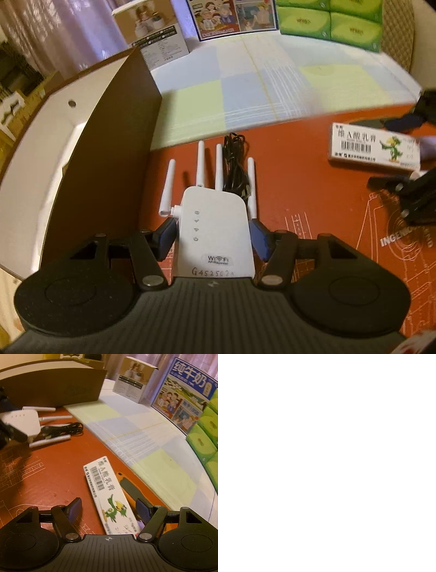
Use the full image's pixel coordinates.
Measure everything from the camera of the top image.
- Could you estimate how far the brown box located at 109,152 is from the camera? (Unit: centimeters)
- About 19.1 centimeters.
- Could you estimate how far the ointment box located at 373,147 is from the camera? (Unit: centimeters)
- About 16.9 centimeters.
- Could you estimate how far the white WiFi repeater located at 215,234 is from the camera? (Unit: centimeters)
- About 13.9 centimeters.
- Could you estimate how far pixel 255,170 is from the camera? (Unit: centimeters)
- About 23.0 centimeters.
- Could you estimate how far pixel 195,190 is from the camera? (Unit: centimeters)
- About 16.5 centimeters.
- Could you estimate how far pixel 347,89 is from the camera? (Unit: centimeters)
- About 26.4 centimeters.
